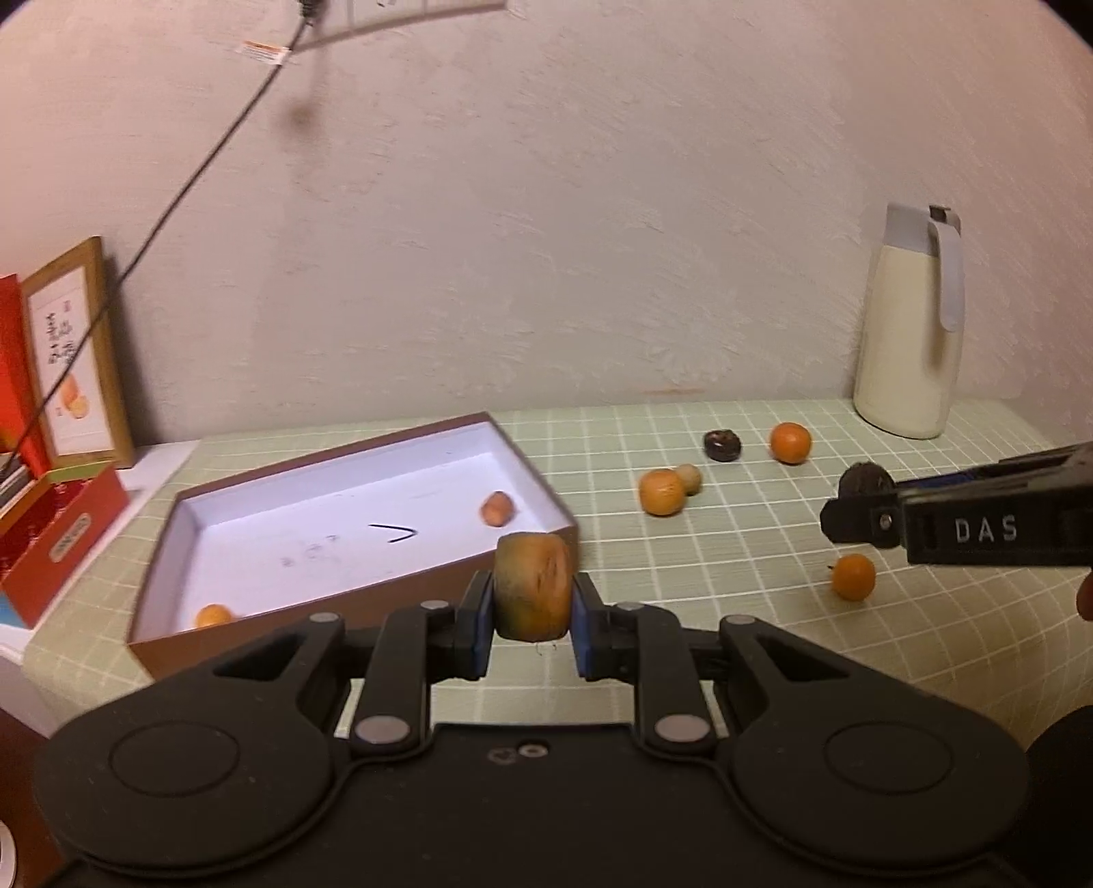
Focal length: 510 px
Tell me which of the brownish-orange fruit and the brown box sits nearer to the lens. the brownish-orange fruit
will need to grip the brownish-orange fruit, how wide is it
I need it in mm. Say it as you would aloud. twenty-two millimetres
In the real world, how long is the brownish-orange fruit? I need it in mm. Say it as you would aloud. thirty-one millimetres
